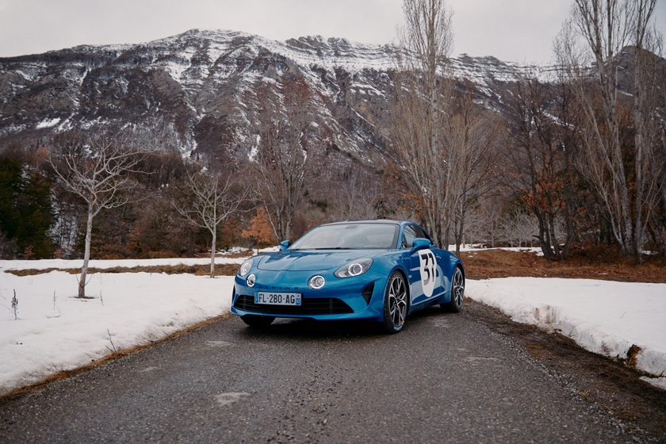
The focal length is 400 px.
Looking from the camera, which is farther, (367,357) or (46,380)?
(367,357)

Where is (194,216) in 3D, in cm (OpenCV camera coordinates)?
(-1262, -47, 3681)

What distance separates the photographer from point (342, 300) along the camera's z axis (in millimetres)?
4164

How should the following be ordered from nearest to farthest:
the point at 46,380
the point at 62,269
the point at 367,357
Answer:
the point at 46,380, the point at 367,357, the point at 62,269

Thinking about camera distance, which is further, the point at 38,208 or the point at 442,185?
the point at 38,208

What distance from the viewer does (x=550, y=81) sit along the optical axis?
19.7 meters

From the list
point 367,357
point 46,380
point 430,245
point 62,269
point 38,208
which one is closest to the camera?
point 46,380

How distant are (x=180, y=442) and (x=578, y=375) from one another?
112 inches

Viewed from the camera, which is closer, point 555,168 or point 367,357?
point 367,357

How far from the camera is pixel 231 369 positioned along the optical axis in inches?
126

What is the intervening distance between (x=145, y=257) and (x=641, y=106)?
36.6m

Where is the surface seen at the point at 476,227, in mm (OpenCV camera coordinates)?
(17203, 715, 48531)

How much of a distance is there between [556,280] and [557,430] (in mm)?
10315

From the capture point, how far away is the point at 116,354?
12.1ft

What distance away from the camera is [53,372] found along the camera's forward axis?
306 centimetres

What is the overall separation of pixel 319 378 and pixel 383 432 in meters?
0.98

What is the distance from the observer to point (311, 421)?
2.22 metres

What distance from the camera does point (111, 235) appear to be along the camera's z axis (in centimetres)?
3725

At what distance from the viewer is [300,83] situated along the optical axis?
1889 cm

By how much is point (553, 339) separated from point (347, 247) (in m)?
2.53

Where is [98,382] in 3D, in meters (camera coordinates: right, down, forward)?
(-1.69, 1.15, 2.90)

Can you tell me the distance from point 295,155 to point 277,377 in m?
14.9

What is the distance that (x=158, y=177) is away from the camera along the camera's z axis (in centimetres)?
6300
